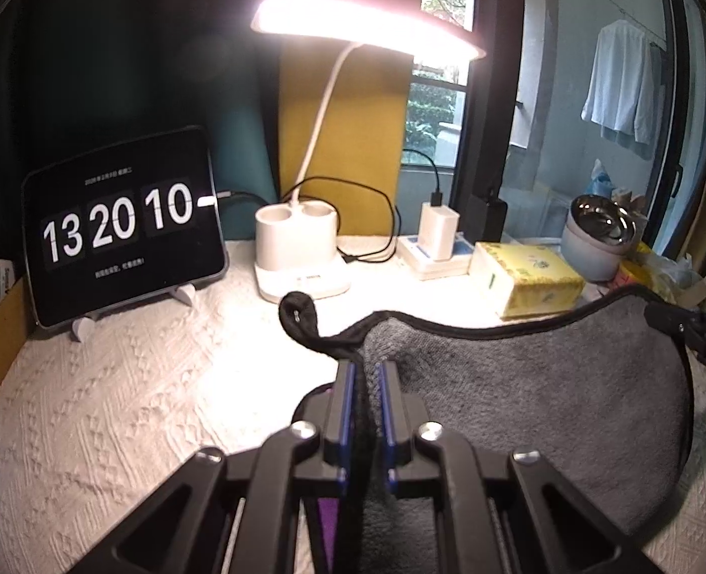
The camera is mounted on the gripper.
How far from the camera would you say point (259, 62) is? around 25.1 cm
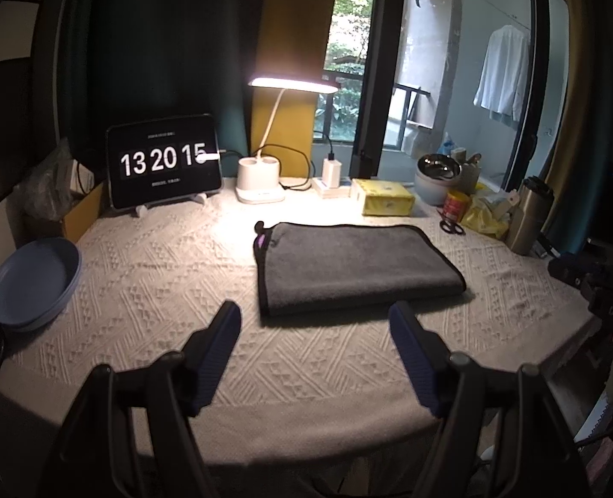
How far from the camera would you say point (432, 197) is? around 59.3 cm
